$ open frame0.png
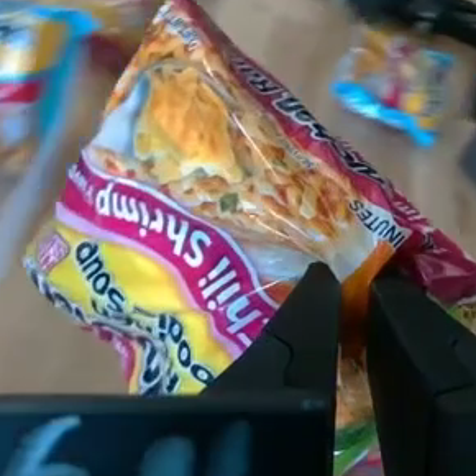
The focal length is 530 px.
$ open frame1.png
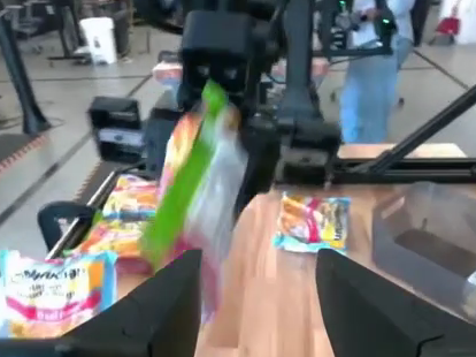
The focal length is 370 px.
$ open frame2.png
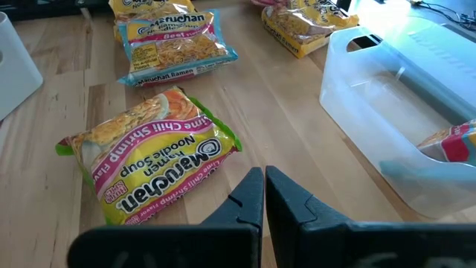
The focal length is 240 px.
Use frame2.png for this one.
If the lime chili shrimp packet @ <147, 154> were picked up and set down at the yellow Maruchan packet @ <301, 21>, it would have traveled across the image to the right.
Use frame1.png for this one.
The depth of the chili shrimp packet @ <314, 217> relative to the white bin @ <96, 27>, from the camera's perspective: closer.
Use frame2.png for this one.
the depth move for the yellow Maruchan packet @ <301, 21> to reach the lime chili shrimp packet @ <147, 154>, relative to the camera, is closer
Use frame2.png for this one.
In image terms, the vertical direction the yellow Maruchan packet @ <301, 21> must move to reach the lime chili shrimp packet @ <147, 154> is down.
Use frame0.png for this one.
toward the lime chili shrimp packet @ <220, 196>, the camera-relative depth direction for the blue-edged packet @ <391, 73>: closer
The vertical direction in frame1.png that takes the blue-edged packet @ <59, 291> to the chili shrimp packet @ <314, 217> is up.
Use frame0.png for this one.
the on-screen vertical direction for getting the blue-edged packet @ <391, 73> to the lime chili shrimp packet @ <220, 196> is down
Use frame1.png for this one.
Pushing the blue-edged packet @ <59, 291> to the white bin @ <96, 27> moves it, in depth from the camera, farther
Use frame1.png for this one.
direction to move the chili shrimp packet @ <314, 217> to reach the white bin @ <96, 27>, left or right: left
